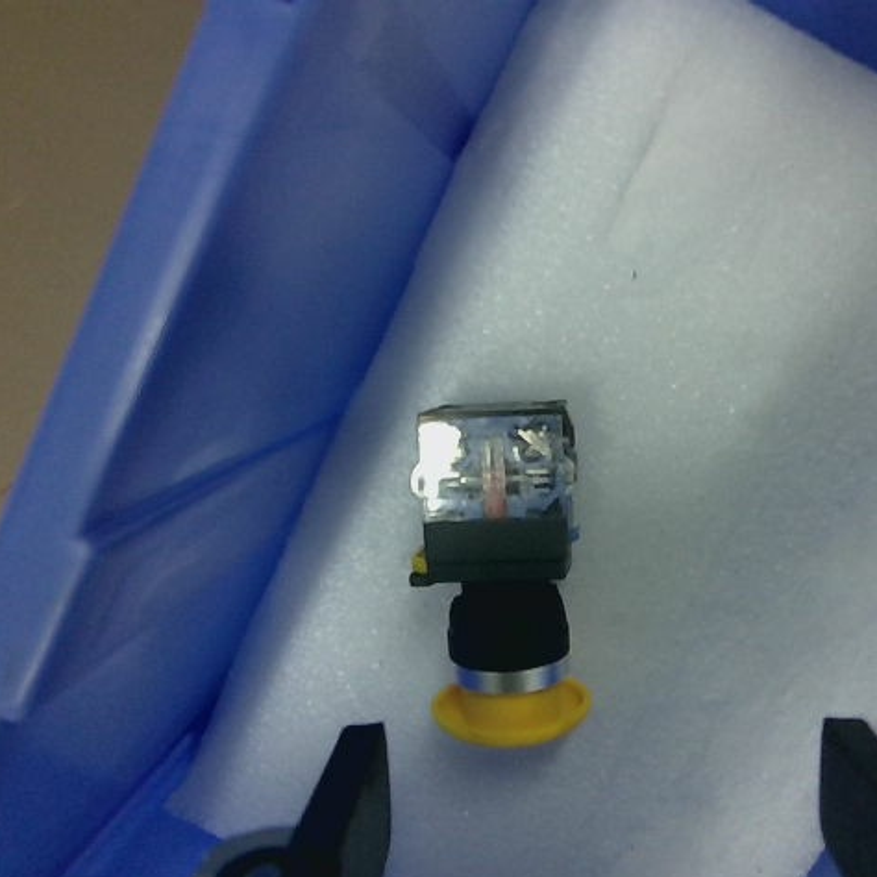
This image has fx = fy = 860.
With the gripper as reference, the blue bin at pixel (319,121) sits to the left.
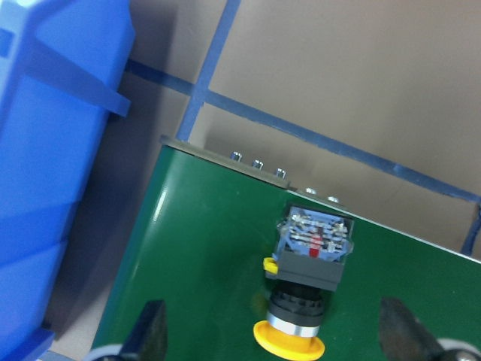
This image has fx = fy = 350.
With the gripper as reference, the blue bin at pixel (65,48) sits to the left.
